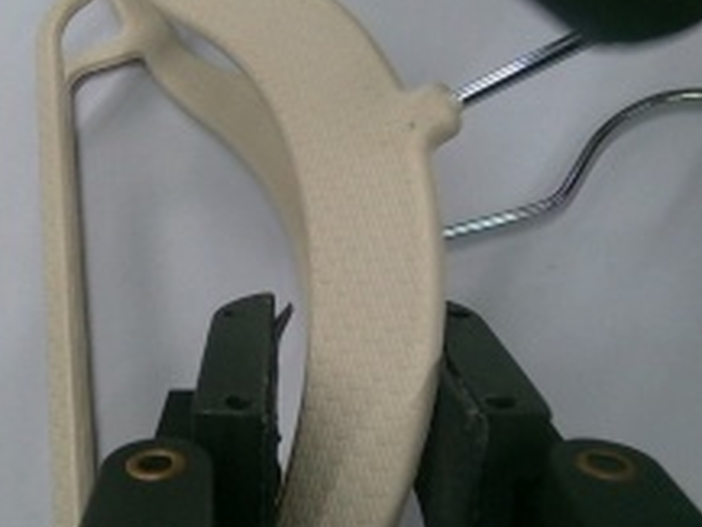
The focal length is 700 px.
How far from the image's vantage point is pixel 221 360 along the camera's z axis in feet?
0.264

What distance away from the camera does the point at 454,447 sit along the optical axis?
74 mm

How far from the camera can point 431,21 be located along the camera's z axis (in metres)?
0.167

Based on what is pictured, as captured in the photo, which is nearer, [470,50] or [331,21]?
[331,21]

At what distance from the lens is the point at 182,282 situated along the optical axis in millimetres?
144

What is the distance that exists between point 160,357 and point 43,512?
3.7cm

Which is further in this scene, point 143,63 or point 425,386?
point 143,63

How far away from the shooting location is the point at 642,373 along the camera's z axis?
0.125 metres

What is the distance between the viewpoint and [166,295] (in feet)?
0.469

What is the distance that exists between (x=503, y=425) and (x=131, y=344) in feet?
0.303

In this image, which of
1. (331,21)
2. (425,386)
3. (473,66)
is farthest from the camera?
(473,66)

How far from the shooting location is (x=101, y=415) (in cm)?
13.3

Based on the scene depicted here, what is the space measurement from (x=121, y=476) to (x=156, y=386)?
0.239 feet

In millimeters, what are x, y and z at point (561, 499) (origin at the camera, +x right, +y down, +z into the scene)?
(18, 21, 63)

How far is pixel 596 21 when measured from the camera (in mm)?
78

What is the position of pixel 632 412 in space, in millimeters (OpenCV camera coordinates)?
(47, 25, 122)

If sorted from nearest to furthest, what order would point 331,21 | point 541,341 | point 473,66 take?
point 331,21
point 541,341
point 473,66

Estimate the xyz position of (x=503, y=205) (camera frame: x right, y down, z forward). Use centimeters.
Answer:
(2.9, -1.1, 14.3)

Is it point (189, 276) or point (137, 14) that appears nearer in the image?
point (189, 276)

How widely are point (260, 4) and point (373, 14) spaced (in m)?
0.072

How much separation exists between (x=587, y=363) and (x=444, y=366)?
0.184 ft

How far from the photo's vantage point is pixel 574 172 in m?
0.143

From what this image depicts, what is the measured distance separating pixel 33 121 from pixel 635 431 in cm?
15.0
